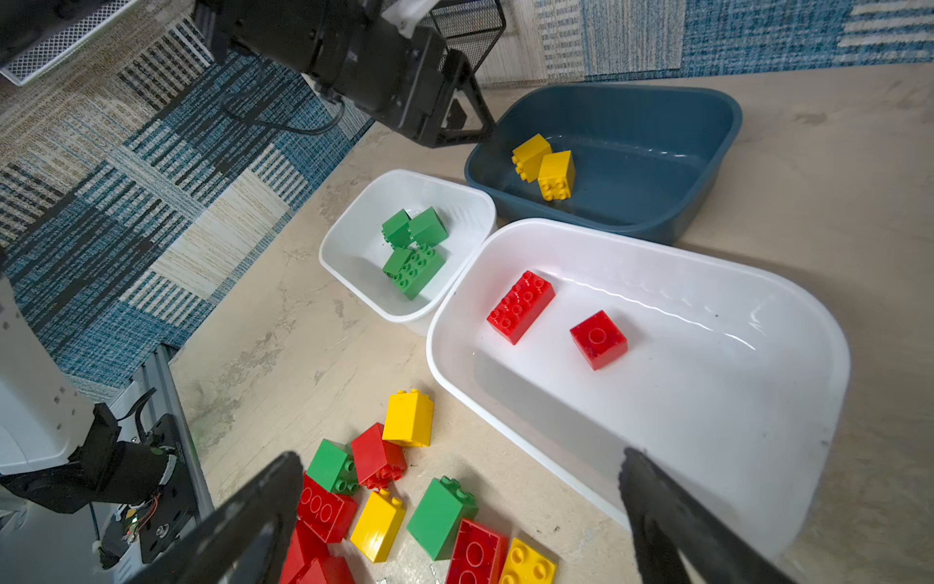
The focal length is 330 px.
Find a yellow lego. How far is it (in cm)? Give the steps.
Pixel: (374, 534)
Edge pixels: (360, 517), (397, 534)
Apparent span = √((397 − 360)² + (534 − 517)²) = 41 px
Physical span ≈ 3.6 cm
Distance from the camera = focal length × physical span ÷ apparent span = 330 × 3.6 ÷ 41 = 29.0 cm
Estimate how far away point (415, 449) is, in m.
0.314
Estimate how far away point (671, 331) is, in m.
0.266
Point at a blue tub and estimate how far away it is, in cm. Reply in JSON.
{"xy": [647, 138], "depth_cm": 35.4}
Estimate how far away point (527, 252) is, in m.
0.330
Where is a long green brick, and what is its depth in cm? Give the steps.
Pixel: (445, 505)
Edge pixels: (418, 504), (458, 528)
Apparent span = √((458 − 418)² + (528 − 504)²) = 47 px
Physical span ≈ 3.5 cm
Distance from the camera = focal length × physical span ÷ apparent span = 330 × 3.5 ÷ 47 = 24.6 cm
